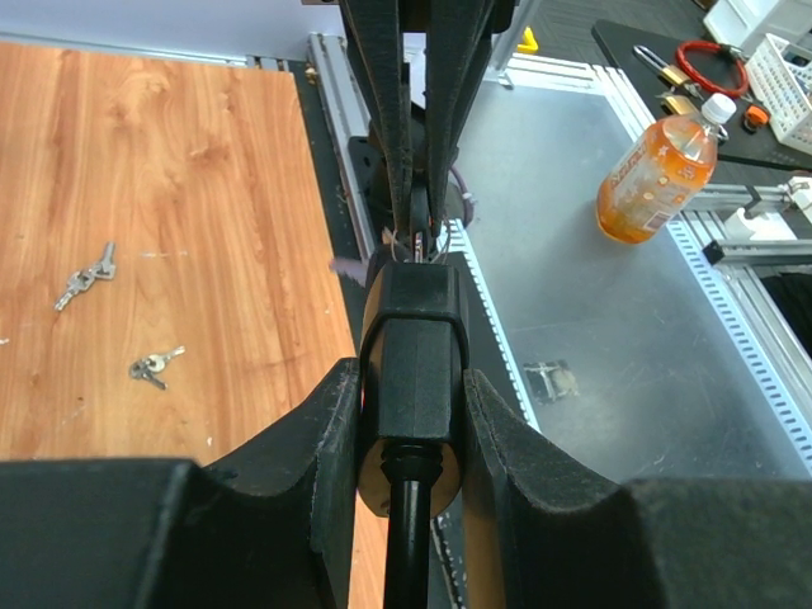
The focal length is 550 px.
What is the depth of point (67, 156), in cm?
53.9
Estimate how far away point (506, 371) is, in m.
0.568
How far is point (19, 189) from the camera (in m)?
0.503
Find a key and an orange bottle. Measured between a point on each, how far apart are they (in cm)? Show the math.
Key: at (138, 371), depth ≈ 45.2 cm
Orange bottle: at (661, 171), depth ≈ 63.3 cm
Gap in the image plane ≈ 55.6 cm
Depth gap = 63.3 − 45.2 = 18.1 cm
Distance = √(gap in the image plane² + depth gap²) = √(55.6² + 18.1²) = 58.5 cm
